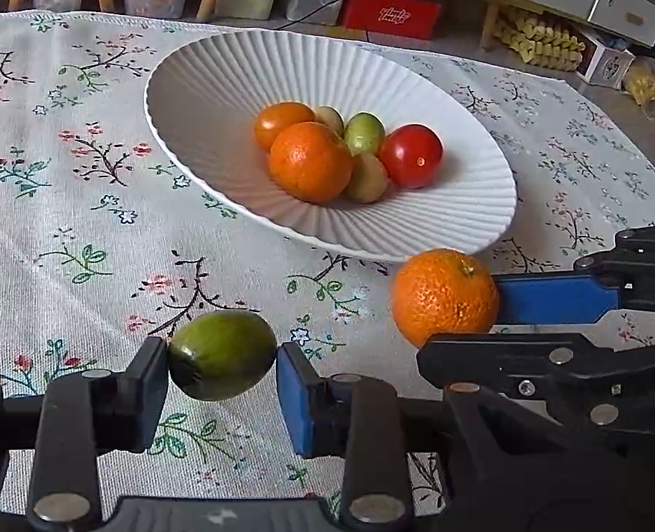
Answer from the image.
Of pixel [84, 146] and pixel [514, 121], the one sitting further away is pixel [514, 121].
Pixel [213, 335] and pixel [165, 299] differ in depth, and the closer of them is pixel [213, 335].
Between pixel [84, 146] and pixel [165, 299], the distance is 4.6 in.
